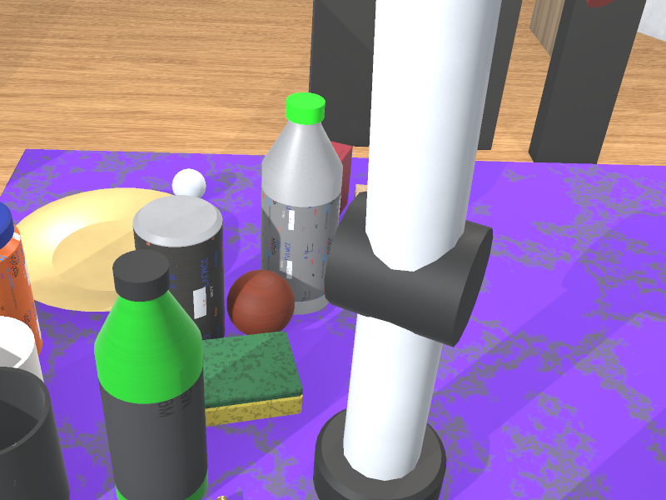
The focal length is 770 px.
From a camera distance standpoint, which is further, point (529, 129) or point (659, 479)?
point (529, 129)

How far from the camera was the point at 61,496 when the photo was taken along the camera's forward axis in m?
0.494

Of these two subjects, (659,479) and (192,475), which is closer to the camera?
(192,475)

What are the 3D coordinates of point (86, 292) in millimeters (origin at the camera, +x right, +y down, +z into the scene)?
(-216, 37, 675)

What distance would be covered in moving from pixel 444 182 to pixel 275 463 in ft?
0.916

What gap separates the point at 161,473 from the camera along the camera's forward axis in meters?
0.476

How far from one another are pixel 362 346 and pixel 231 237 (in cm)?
34.7

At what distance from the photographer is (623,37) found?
2.171 metres

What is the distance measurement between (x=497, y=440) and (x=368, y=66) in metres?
1.817

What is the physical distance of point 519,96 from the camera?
110.87 inches

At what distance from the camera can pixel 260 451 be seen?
0.556 metres

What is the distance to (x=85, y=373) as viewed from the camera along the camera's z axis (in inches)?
23.85

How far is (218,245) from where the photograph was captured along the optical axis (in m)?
0.578

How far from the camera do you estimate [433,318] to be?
398 mm

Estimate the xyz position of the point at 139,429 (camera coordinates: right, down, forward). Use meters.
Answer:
(-0.113, 0.105, 0.451)

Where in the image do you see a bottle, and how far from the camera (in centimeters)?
(152, 385), 43.1 centimeters

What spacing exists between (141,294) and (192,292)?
167mm

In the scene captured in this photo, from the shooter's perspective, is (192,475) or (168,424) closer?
(168,424)

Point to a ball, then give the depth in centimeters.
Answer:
(260, 302), 61.6 centimeters
